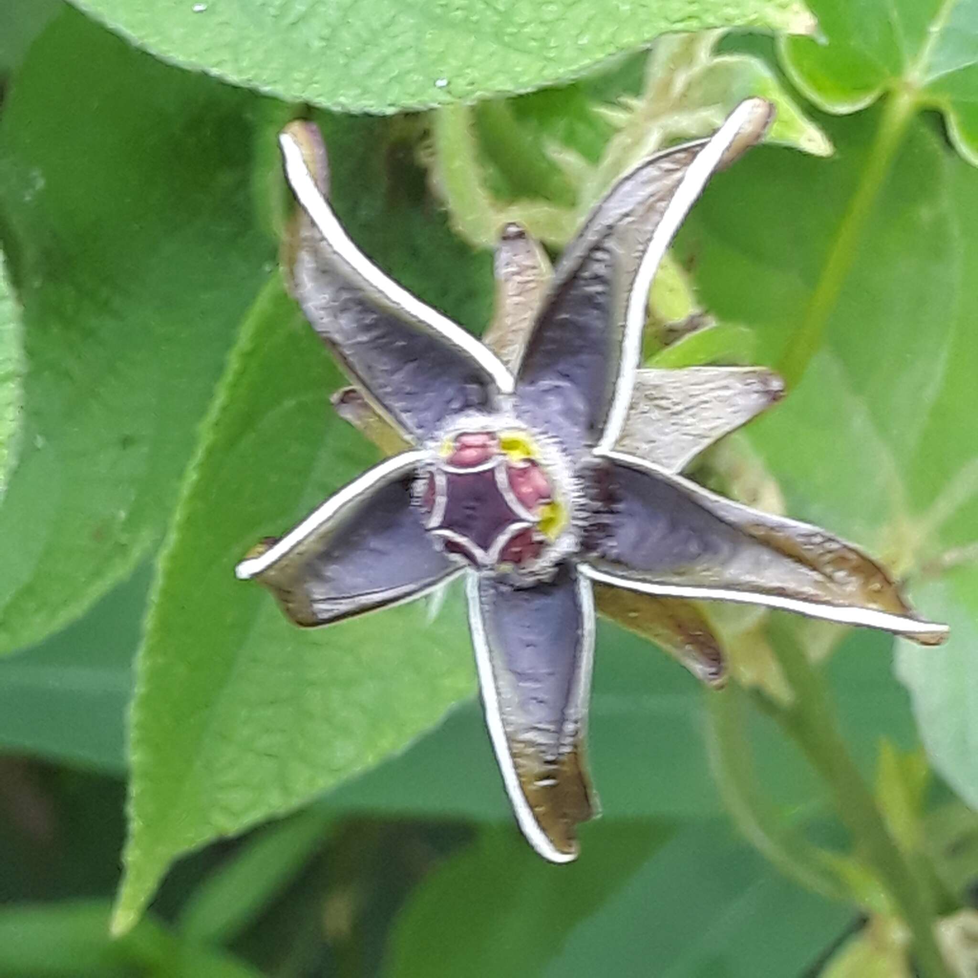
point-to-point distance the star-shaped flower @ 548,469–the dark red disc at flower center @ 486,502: 0.3cm.
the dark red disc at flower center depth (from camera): 6.1cm.
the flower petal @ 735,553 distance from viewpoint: 6.1cm.
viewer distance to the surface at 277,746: 7.7cm.
